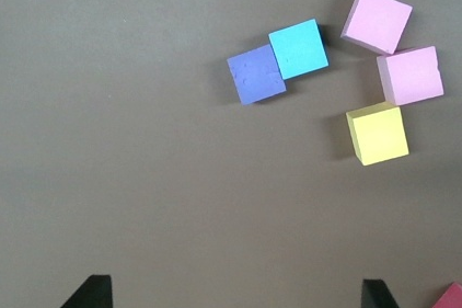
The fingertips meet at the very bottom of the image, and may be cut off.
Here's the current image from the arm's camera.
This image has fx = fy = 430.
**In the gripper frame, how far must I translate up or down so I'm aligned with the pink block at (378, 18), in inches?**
Move 7.0 inches up.

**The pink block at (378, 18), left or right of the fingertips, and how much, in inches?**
For the pink block at (378, 18): 5.8 inches right.

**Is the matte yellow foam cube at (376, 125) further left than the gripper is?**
no

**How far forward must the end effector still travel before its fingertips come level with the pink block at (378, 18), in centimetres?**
Roughly 36.5 centimetres.

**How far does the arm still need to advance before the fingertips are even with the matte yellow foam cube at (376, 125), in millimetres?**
Something like 378 millimetres.

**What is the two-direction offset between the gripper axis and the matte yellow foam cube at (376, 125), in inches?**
It's 6.0 inches right and 1.9 inches up.

